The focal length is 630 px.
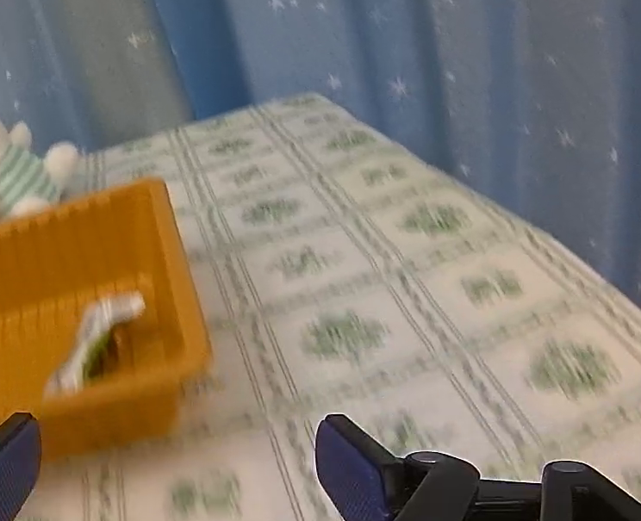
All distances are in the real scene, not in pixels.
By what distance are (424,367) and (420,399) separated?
0.083 feet

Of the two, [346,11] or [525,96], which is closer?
[346,11]

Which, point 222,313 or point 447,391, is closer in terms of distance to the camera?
point 447,391

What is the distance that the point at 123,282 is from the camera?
0.456 metres

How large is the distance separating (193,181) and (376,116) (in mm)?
354

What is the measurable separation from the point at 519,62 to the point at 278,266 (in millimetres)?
550

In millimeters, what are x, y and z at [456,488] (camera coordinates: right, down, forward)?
(20, 32, 87)

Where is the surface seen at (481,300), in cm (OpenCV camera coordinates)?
(10.1, 2.4, 39.2)

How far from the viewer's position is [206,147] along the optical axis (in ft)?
2.258

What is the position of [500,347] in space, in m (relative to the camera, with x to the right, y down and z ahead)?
(0.103, 0.048, 0.355)

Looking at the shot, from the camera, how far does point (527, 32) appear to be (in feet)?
2.610

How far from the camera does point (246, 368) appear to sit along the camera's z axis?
0.371 metres

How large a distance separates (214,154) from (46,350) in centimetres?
32.1

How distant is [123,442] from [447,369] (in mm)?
180

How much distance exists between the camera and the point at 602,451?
0.919ft

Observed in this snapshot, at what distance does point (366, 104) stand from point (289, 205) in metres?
0.373

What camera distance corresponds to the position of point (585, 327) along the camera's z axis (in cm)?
35.6

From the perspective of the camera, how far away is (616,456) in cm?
27.6

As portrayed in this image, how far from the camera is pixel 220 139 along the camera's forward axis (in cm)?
70.2

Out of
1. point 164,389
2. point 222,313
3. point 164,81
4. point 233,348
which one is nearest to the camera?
point 164,389

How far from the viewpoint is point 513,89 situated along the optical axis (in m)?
0.847

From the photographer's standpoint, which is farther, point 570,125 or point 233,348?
point 570,125

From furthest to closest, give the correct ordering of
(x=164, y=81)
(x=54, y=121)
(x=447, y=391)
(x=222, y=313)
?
(x=54, y=121), (x=164, y=81), (x=222, y=313), (x=447, y=391)
